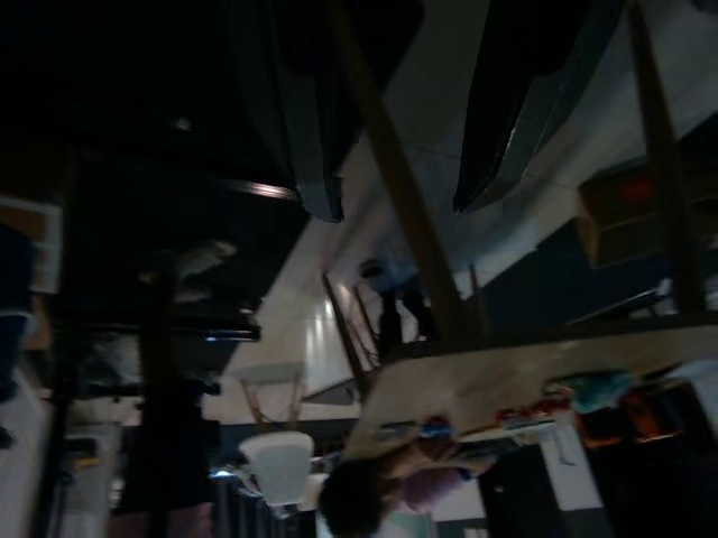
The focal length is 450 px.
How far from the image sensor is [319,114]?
6.7 centimetres

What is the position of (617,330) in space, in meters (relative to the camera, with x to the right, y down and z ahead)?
(0.312, 0.071, 0.543)

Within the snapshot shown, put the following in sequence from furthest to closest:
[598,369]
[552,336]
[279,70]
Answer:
1. [598,369]
2. [552,336]
3. [279,70]

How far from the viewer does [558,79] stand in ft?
0.210

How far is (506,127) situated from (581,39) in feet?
0.056

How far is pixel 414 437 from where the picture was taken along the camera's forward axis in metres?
1.003

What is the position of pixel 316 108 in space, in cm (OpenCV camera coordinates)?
(-0.7, -2.4, 6.6)

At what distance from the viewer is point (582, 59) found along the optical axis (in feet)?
0.201

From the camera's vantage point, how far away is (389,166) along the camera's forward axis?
693 millimetres

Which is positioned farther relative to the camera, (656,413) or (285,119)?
(656,413)

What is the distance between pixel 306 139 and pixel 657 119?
3.146 feet

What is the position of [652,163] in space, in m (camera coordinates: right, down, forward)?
(0.535, -0.201, 0.821)

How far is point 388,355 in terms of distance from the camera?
496mm

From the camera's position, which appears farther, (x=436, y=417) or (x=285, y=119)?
(x=436, y=417)

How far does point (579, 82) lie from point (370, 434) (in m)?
0.878

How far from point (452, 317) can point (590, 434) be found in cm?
54.3

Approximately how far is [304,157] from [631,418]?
1.025 meters

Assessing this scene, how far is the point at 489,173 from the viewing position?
84 millimetres

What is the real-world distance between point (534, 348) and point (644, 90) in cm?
63.5

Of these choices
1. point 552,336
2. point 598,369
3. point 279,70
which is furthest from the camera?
point 598,369

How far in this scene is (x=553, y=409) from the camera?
2.895ft

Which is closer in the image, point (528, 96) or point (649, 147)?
point (528, 96)

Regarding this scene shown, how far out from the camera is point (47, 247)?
2.757 ft
